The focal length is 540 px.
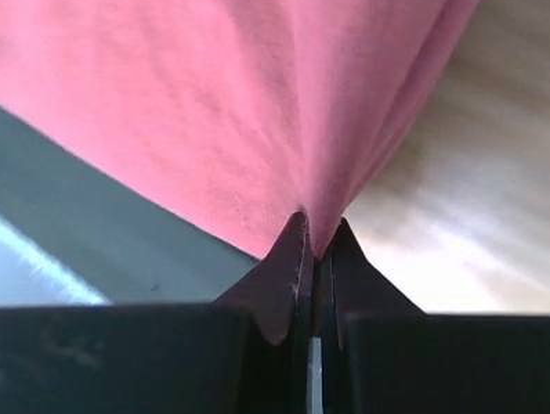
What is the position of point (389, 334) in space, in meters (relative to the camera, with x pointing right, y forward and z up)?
(0.007, 0.034, -0.008)

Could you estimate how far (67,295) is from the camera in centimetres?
36.5

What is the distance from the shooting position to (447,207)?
0.151 meters

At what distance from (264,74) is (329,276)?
69 mm

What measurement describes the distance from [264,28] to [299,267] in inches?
2.73

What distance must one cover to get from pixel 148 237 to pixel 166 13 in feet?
0.427

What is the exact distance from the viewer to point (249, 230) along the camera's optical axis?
0.180 metres

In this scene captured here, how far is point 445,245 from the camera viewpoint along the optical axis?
0.160 m

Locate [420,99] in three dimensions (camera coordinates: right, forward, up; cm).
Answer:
(3.6, 13.0, 2.7)

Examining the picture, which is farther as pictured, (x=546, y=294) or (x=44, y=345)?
(x=546, y=294)

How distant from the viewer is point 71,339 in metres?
0.036

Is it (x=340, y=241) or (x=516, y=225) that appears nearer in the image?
(x=340, y=241)

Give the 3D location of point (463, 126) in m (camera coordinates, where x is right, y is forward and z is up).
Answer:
(0.048, 0.134, 0.020)

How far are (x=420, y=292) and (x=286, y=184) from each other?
0.194 feet

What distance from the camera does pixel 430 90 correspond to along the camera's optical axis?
0.428 ft

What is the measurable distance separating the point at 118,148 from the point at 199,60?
2.29 inches

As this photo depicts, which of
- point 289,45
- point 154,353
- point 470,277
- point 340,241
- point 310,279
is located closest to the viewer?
point 154,353

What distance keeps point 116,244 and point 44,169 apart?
0.175 ft

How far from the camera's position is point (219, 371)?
0.035 meters

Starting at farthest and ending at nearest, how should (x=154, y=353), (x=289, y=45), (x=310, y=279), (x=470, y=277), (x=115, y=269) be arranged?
(x=115, y=269) → (x=470, y=277) → (x=289, y=45) → (x=310, y=279) → (x=154, y=353)

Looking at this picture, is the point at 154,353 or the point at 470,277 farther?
the point at 470,277

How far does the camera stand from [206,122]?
0.168 metres

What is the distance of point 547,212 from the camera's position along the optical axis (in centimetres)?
13.3
